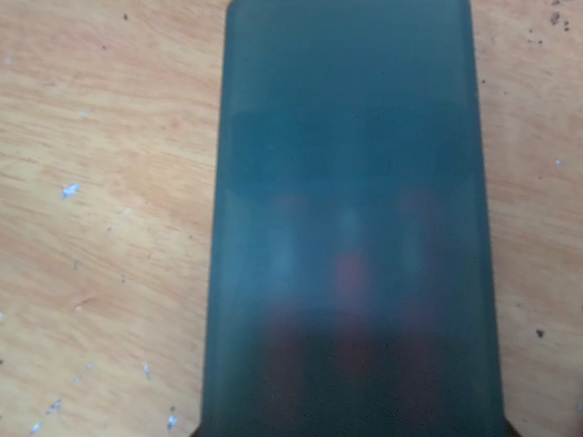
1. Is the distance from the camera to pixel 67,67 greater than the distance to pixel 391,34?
yes
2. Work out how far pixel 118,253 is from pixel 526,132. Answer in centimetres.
about 14.2 centimeters
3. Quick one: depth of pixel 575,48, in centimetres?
about 11.5 centimeters
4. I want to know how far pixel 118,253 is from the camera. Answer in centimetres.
about 12.4 centimeters
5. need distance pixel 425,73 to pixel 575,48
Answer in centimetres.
about 6.9 centimeters
